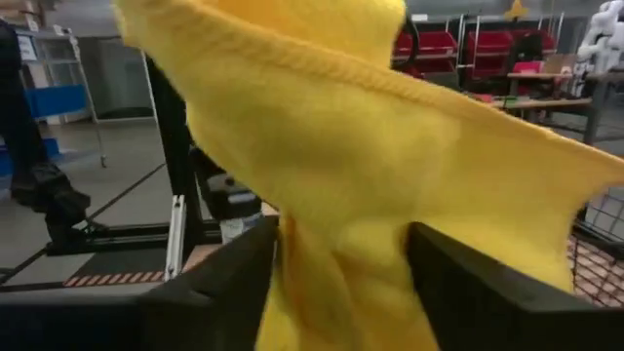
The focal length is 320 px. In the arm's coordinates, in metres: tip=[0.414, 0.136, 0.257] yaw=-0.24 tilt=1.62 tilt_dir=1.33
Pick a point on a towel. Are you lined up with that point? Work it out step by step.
Towel: pixel (351, 146)
Spot straight below the gripper: (344, 231)
Error right in the picture ≈ 0.004 m
Error up in the picture ≈ -0.009 m (measured parallel to the ground, though from here the point appears above the landing spot)
Picture right, in the arm's axes = (cos(yaw), sin(yaw)) = (cos(-0.24), sin(-0.24)) = (0.971, -0.238)
Picture up, in the arm's axes = (-sin(yaw), cos(yaw)) = (0.238, 0.971)
Move = error right * picture right + error up * picture up = 0.004 * (0.971, -0.238) + (-0.009) * (0.238, 0.971) = (0.002, -0.010) m
Goal = tip + move = (0.414, 0.136) + (0.002, -0.010) = (0.416, 0.126) m
Distance to move = sqrt(0.002^2 + (-0.010)^2) = 0.010 m
Lined up (within 0.02 m)? 0.010 < 0.02, so yes
